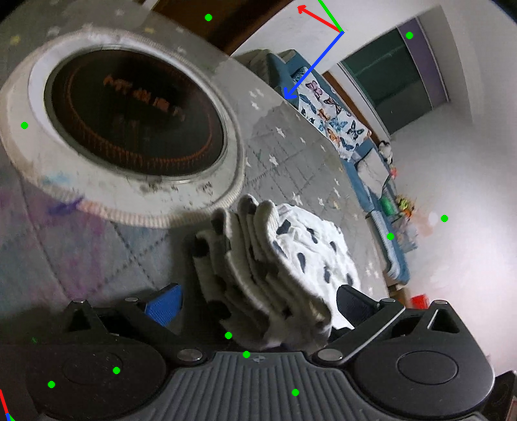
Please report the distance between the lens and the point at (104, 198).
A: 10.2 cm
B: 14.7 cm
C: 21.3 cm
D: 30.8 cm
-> B: 14.7 cm
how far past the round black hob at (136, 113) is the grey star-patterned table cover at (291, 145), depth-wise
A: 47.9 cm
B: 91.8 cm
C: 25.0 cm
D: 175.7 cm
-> C: 25.0 cm
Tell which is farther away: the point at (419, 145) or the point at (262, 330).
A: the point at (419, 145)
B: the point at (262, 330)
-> A: the point at (419, 145)
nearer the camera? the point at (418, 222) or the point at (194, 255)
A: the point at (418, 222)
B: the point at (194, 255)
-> B: the point at (194, 255)
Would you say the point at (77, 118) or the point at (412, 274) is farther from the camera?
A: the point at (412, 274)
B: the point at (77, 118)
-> A: the point at (412, 274)
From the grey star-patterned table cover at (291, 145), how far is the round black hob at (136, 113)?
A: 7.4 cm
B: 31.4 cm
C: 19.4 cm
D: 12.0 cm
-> B: 31.4 cm
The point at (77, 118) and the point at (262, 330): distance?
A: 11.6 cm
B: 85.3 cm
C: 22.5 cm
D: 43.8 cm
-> C: 22.5 cm
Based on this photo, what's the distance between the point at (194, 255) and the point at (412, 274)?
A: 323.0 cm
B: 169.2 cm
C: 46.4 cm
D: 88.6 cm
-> A: 323.0 cm
